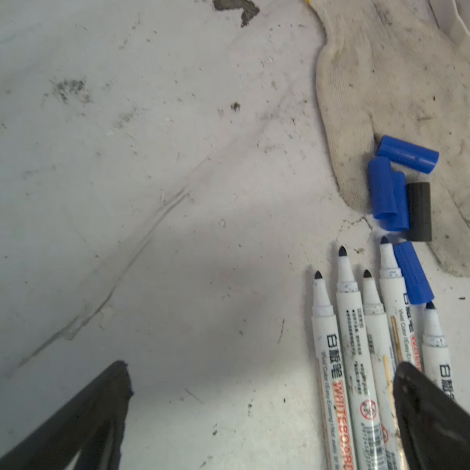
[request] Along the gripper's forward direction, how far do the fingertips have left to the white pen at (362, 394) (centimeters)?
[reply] 2.9 centimeters
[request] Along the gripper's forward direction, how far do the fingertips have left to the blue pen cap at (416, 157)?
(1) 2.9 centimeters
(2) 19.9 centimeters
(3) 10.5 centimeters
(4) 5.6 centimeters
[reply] 3
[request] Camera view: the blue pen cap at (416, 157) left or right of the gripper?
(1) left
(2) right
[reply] 2
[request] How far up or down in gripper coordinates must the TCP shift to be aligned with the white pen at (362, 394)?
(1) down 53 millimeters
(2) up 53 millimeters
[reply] 1
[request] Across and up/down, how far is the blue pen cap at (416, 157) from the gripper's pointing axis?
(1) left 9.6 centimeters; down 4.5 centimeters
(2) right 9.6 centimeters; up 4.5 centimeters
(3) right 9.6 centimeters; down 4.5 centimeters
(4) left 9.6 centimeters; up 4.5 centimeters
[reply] 2
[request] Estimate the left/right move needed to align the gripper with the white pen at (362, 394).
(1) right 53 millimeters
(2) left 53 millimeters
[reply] 1
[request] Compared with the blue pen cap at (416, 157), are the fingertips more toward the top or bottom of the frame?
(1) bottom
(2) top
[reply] 1
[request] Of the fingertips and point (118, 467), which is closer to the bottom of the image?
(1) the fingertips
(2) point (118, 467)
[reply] 2
